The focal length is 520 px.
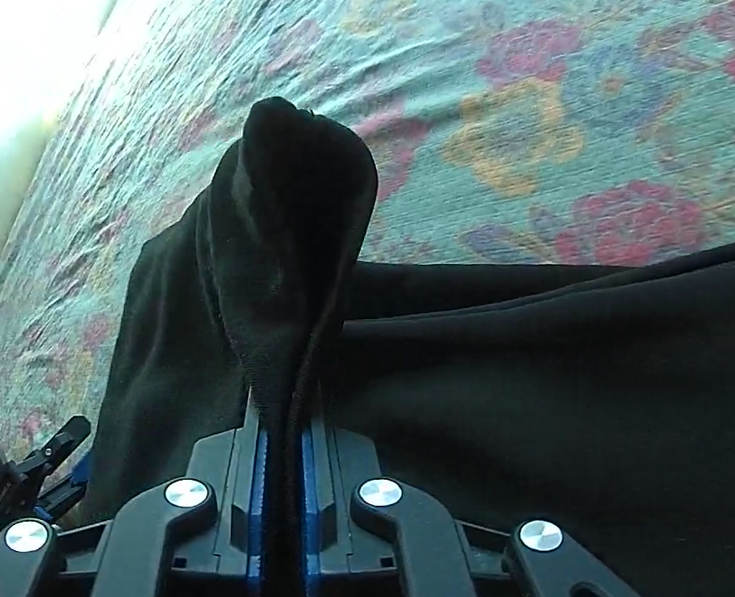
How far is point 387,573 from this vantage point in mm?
67

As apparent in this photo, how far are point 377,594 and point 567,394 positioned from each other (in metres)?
0.114

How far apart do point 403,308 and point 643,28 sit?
7.92 inches

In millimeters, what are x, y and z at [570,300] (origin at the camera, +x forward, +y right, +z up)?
(167, 69, -1)

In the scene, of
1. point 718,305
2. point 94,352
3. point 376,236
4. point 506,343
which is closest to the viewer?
point 718,305

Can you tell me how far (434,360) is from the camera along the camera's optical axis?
7.99 inches

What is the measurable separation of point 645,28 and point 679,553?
0.246 m

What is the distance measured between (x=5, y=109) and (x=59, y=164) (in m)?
0.383

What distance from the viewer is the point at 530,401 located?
169 millimetres

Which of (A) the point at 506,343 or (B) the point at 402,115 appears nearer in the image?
(A) the point at 506,343

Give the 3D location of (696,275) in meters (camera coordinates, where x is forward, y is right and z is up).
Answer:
(0.137, 0.103, 0.005)

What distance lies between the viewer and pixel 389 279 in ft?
0.788

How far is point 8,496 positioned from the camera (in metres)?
0.319

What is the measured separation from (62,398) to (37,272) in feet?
1.229

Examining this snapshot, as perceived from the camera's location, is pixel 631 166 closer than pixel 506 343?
No

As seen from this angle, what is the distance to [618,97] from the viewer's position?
22.4cm

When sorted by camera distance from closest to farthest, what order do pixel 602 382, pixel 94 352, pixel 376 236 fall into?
pixel 602 382
pixel 376 236
pixel 94 352

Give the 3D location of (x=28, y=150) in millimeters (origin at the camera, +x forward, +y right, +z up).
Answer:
(1088, -869, 380)

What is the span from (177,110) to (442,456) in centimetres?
55.4

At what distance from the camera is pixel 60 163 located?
93.5cm

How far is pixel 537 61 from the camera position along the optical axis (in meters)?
0.264

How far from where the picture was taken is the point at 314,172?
0.122m
